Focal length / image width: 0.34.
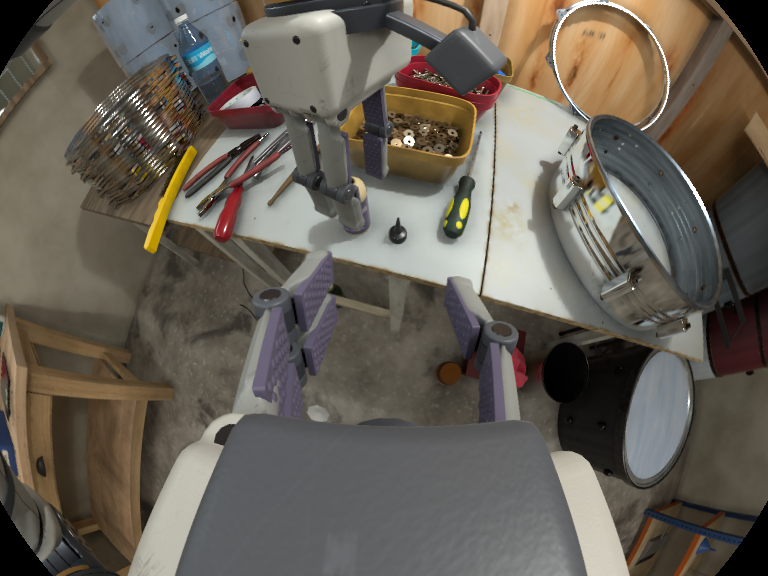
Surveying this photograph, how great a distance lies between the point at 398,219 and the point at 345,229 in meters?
0.075

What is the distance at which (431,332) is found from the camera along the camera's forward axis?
106.0 centimetres

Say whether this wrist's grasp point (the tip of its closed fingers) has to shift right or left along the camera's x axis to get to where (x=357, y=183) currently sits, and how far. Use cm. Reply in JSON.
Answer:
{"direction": "left", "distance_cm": 3.2}

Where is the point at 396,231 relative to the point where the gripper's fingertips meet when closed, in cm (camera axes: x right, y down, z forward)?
(1.3, -7.9, 19.5)

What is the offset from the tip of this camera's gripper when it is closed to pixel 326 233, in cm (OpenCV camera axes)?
(-8.2, -8.3, 22.0)

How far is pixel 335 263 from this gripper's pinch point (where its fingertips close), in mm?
1067

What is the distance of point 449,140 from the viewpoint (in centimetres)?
37.3

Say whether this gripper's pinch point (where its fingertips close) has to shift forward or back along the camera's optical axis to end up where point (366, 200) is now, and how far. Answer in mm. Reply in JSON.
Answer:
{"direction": "forward", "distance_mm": 162}

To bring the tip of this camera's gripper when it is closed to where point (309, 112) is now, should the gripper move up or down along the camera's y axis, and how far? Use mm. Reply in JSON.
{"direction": "up", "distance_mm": 90}

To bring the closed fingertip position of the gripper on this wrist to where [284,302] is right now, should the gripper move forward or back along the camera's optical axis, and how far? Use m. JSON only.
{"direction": "back", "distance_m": 0.043}

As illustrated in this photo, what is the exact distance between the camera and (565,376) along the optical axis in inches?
33.18

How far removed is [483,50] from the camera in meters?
0.066

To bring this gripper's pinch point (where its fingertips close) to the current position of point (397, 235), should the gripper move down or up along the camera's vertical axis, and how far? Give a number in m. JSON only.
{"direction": "up", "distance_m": 0.075}

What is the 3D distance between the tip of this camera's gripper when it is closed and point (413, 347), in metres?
0.947

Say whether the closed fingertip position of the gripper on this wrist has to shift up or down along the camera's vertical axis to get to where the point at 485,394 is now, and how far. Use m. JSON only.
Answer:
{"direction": "down", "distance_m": 0.028}

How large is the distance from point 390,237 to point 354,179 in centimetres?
9.4

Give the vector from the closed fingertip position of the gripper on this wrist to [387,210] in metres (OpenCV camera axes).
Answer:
(0.002, -0.117, 0.229)

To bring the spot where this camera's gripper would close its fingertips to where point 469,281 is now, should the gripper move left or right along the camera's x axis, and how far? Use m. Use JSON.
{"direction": "right", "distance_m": 0.042}

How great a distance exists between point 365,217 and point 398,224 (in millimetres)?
42

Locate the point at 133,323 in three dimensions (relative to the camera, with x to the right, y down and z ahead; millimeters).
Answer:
(-1549, 220, 1104)
